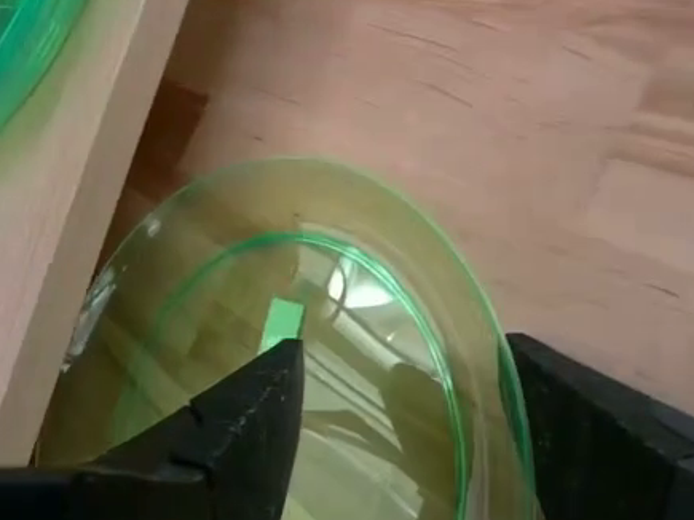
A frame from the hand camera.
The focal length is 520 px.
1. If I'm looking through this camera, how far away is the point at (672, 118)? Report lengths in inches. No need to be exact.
4 inches
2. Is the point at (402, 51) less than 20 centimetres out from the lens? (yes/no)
Yes
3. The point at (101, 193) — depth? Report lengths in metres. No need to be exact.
0.13 metres
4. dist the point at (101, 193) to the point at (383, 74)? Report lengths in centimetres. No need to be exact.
8 centimetres
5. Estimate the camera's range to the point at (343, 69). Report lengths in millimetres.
145 millimetres
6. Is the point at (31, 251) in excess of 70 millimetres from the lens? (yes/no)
Yes
